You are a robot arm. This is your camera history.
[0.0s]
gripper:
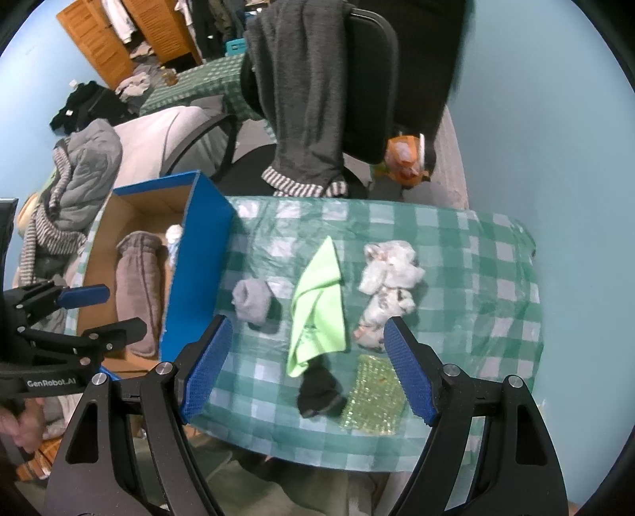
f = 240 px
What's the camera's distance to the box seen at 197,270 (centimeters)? roughly 30.1 cm
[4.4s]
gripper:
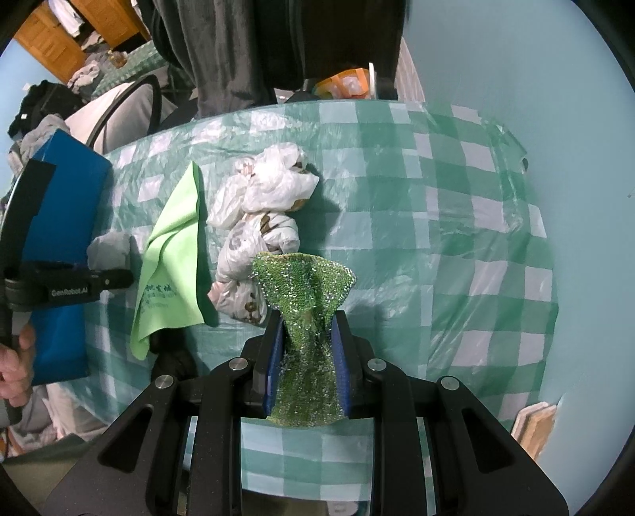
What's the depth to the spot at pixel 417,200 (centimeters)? roughly 18.1 cm
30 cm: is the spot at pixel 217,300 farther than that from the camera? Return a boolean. false
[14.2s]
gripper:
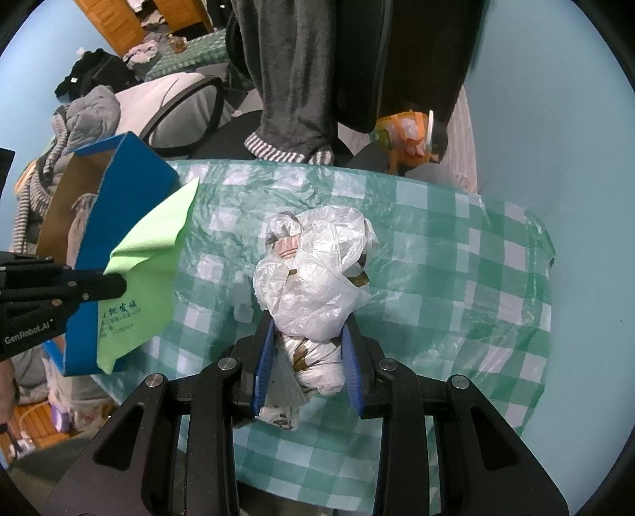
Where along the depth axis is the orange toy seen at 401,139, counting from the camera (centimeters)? roughly 68.4 cm
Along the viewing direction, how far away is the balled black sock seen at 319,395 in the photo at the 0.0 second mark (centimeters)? roughly 25.1 cm
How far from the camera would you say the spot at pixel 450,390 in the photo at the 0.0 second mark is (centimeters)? roughly 6.4 cm
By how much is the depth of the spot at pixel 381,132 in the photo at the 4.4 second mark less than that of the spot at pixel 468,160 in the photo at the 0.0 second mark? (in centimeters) 40.9 cm
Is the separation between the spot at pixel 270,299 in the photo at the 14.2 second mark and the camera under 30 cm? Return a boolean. true
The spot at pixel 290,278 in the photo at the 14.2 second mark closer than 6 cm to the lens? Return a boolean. false
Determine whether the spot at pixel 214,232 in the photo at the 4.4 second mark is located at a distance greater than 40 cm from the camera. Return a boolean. false
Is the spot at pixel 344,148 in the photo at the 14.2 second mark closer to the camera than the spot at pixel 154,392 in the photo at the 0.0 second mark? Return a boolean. false
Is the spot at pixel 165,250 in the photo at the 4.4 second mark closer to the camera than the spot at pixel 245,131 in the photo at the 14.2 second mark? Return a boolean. true
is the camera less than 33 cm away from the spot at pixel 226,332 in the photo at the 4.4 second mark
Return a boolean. true
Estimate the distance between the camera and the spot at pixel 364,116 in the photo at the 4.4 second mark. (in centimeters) roughly 20.2 cm
